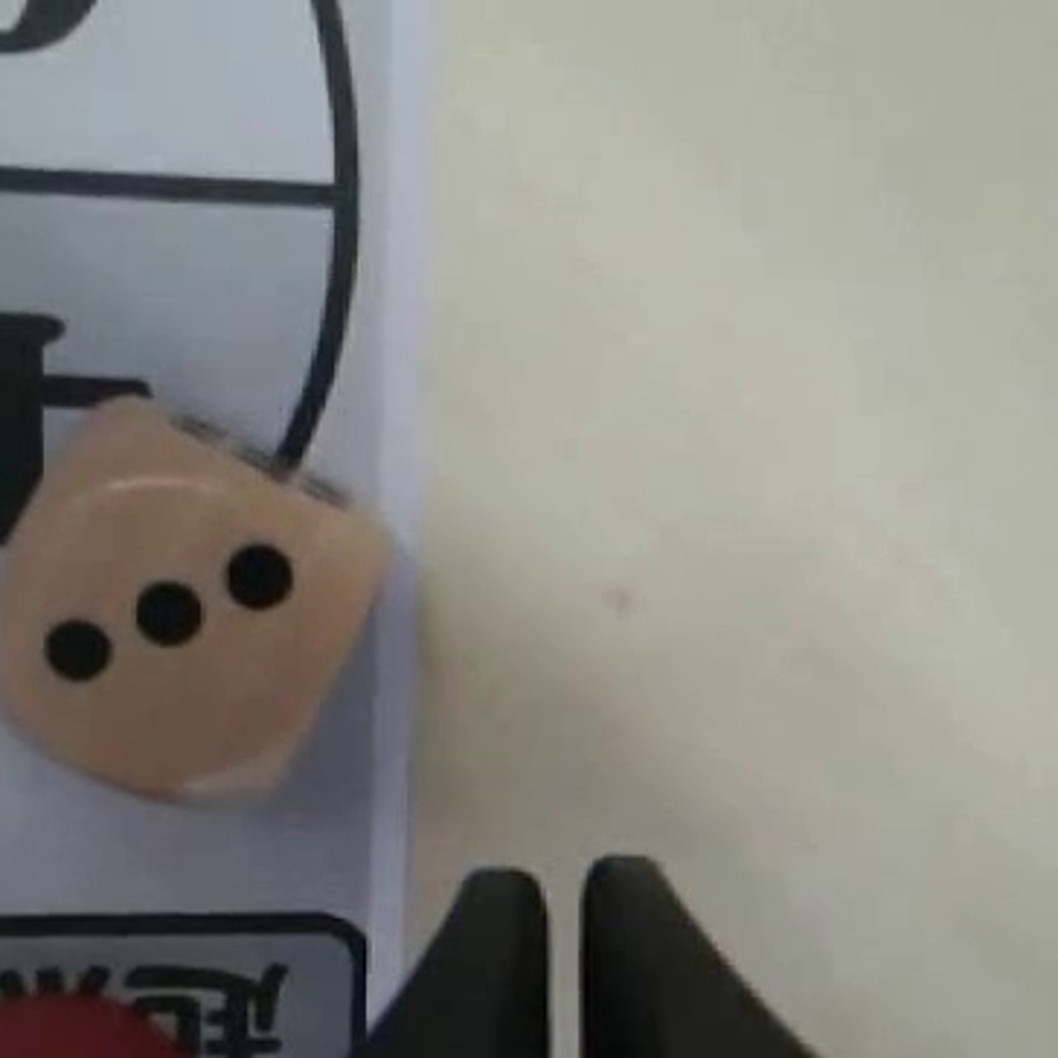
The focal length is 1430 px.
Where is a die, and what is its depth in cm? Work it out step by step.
Pixel: (190, 591)
Edge pixels: (92, 773), (252, 453)
Span in the image = √((252 - 92)² + (773 - 453)²) = 358 px
Real span ≈ 3.1 cm
Distance from the camera = focal length · real span / span in the image = 1430 · 3.1 / 358 = 12.4 cm
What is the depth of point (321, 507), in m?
0.12
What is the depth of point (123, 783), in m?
0.12
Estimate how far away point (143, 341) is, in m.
0.15
